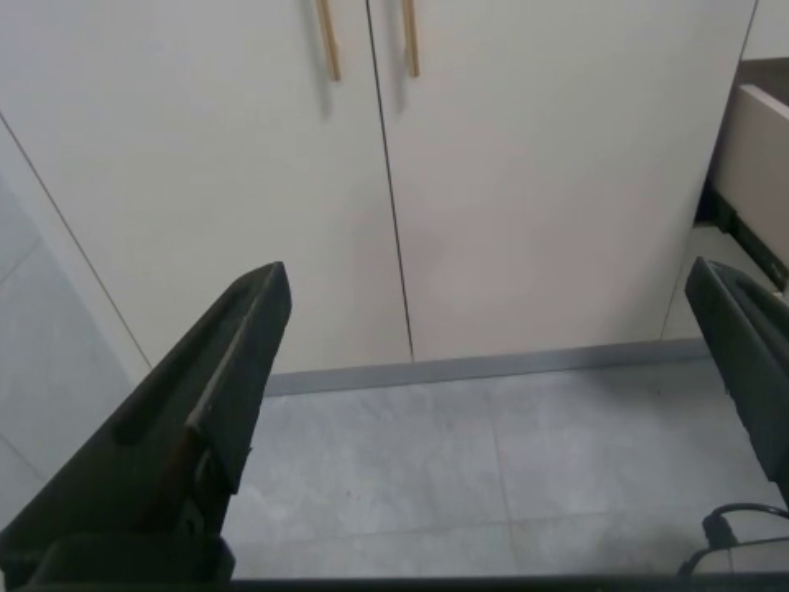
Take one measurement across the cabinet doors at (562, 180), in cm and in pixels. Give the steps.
Real size ≈ 40.6 cm
Opposite edges: (392, 180), (702, 180)
Apparent size = 702 − 392 = 310 px
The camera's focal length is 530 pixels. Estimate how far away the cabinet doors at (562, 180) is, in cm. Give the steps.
Distance from the camera = focal length × real size ÷ apparent size = 530 × 40.6 ÷ 310 = 69.4 cm
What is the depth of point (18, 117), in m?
0.56
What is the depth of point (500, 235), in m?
0.73
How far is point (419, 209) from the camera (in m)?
0.69
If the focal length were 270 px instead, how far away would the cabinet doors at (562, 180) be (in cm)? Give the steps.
Distance from the camera = focal length × real size ÷ apparent size = 270 × 40.6 ÷ 310 = 35.4 cm
